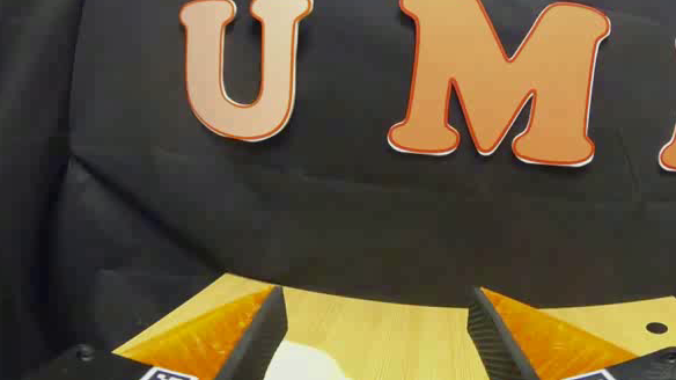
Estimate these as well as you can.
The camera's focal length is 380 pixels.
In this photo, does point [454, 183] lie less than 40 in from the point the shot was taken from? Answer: Yep
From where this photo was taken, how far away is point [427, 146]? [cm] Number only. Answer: 65.3
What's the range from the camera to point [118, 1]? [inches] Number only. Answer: 29.9
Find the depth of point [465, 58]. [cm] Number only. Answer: 57.2
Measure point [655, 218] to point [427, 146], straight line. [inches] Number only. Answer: 19.0
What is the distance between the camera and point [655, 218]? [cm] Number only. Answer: 50.7
